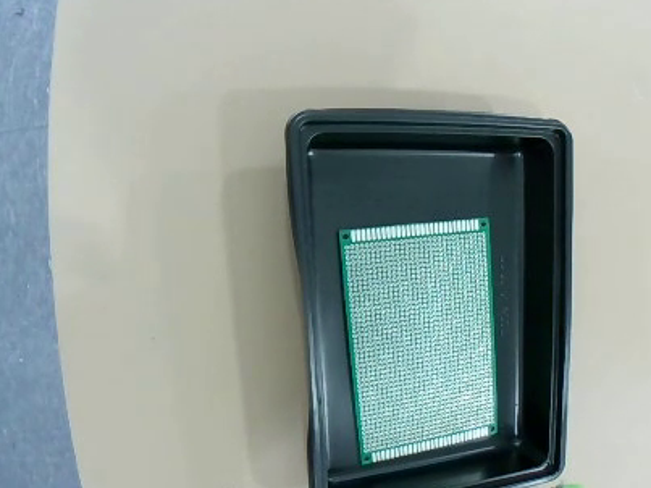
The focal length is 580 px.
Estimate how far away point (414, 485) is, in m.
0.290
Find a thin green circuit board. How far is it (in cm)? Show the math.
Position in the image: (417, 280)
Endpoints: (413, 225), (431, 449)
Size in the image = √((431 - 413)² + (449 - 225)²) = 225 px
Real size ≈ 11.8 cm
Distance from the camera = focal length · real size / size in the image = 580 · 11.8 / 225 = 30.4 cm
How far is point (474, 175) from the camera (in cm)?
29.0
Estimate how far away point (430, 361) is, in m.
0.299
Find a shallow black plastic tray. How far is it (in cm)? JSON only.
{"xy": [364, 167], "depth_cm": 27.0}
